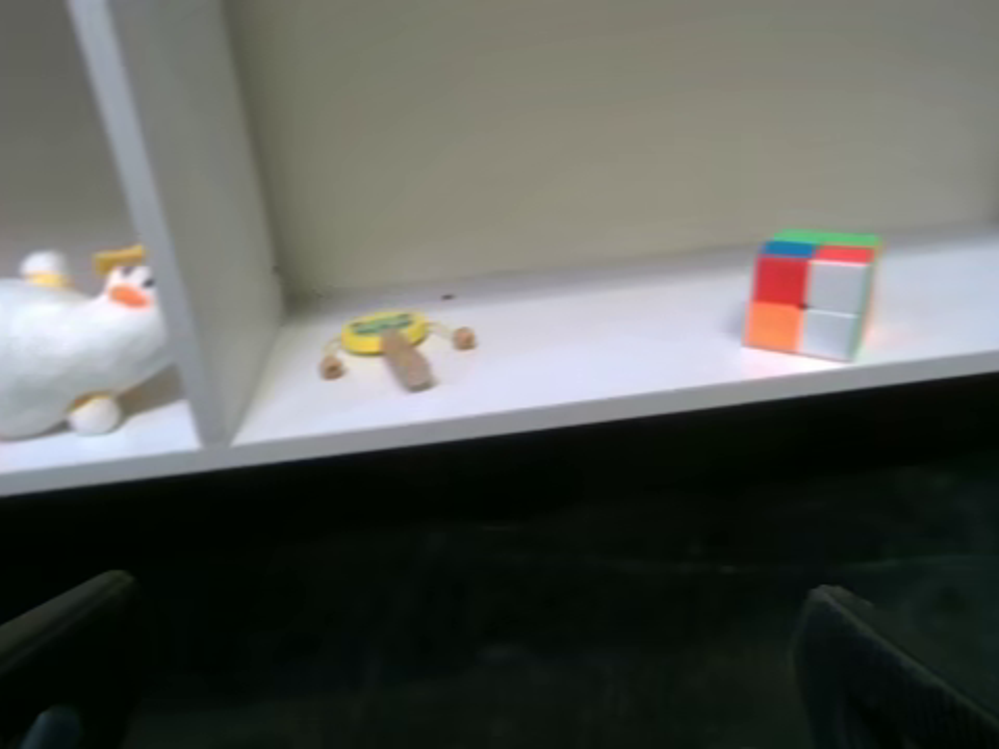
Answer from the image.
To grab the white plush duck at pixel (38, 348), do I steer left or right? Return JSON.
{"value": "left"}
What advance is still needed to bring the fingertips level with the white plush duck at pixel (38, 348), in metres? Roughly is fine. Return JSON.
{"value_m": 0.20}
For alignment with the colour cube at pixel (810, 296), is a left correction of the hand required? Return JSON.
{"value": false}
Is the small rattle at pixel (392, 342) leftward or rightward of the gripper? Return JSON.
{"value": "left"}
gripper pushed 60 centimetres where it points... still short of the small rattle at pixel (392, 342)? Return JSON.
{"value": false}
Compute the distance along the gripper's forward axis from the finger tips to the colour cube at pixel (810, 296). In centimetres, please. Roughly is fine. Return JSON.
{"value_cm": 23}
